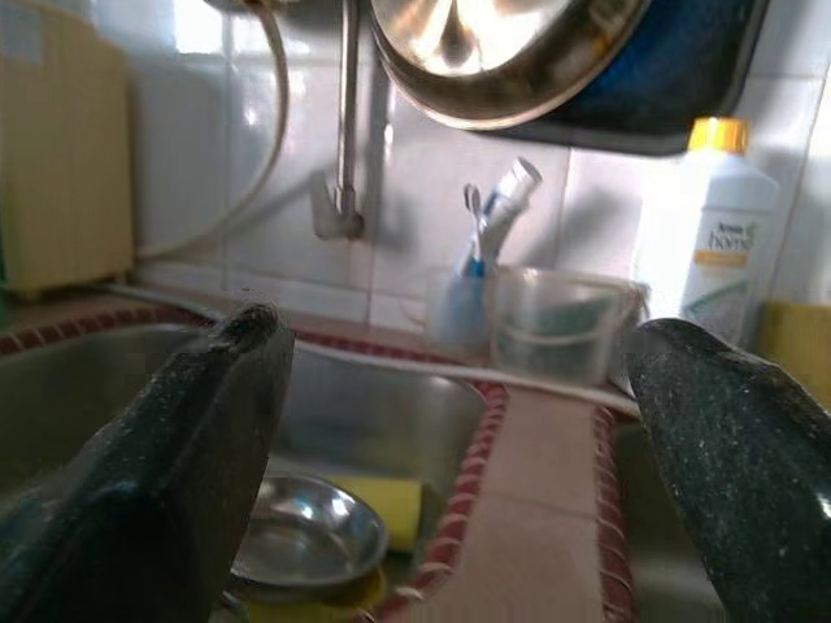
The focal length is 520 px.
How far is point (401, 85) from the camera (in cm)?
50.4
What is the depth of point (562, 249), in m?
0.52
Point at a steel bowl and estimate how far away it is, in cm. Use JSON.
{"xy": [481, 64], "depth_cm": 42.8}
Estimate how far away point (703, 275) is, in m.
0.39
